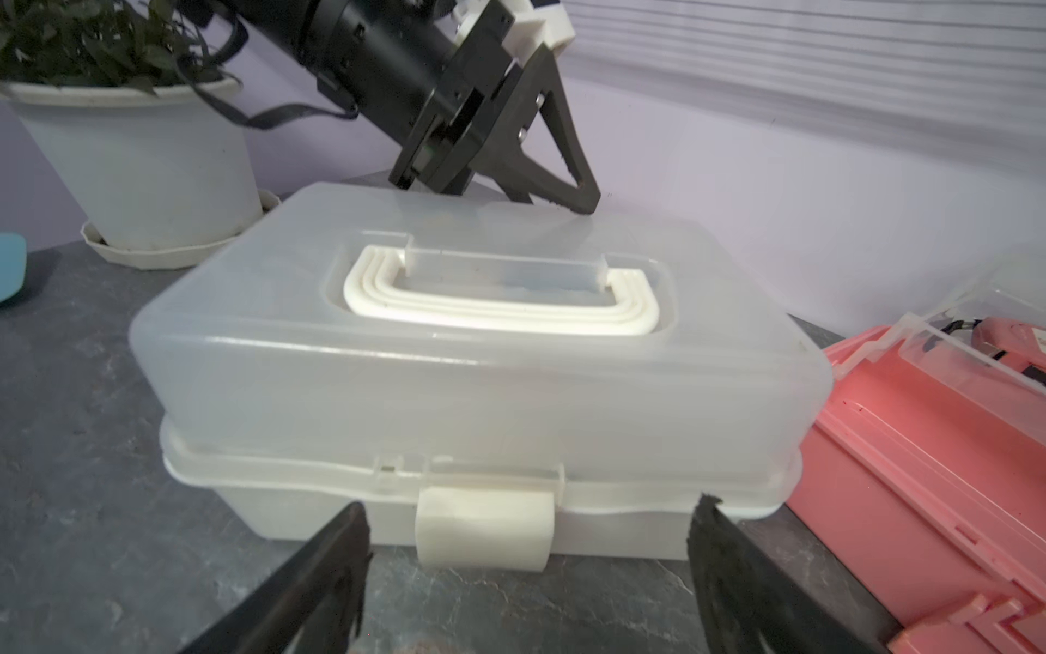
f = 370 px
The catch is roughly 3.3 centimetres across.
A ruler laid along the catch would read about 5.4 centimetres.
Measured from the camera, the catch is 14.2 centimetres away.
